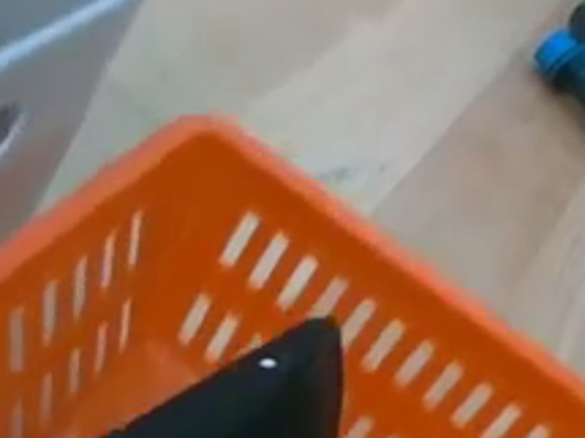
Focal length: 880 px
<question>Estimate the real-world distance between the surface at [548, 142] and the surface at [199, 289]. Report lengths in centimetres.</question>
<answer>About 16.4 cm apart.</answer>
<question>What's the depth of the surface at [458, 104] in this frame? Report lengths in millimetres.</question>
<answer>It's 302 mm away.</answer>
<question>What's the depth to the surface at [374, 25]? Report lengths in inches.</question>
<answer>It's 12.3 in away.</answer>
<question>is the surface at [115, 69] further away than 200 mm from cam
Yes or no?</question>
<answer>yes</answer>
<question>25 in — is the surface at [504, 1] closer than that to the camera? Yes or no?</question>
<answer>yes</answer>
